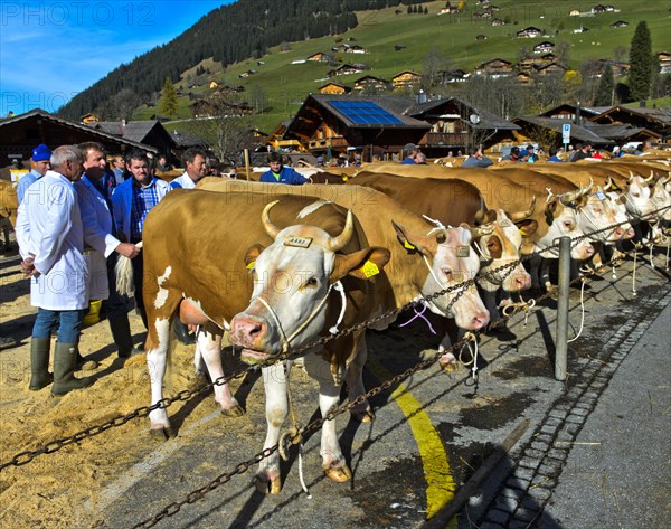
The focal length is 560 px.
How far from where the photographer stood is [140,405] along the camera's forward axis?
525cm

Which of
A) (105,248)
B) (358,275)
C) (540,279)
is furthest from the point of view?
(540,279)

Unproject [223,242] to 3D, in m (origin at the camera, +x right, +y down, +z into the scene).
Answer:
(-0.84, -0.17, 4.23)

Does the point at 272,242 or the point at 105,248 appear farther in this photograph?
the point at 105,248

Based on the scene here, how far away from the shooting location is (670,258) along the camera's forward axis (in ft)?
39.8

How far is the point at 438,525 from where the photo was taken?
10.5 feet

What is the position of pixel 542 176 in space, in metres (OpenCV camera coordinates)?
(3.40, -1.45, 9.23)

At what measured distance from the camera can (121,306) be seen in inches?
251

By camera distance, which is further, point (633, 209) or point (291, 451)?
point (633, 209)

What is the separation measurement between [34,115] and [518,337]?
68.3ft

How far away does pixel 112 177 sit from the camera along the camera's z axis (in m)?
10.6

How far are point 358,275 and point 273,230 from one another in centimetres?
61

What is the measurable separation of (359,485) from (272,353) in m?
1.43

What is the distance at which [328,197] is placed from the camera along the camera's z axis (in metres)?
5.88

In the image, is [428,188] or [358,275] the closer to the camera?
[358,275]

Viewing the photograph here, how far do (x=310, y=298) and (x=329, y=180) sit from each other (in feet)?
22.6

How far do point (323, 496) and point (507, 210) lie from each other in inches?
216

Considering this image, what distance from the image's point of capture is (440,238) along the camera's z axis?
482cm

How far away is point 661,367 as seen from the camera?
603 cm

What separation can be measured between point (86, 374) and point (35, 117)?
64.0ft

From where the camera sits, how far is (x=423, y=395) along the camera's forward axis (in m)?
5.46

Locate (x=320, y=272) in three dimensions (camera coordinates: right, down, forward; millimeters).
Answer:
(-89, 46, 3316)

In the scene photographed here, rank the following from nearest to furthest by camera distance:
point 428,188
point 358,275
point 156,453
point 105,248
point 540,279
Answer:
point 358,275 → point 156,453 → point 105,248 → point 428,188 → point 540,279
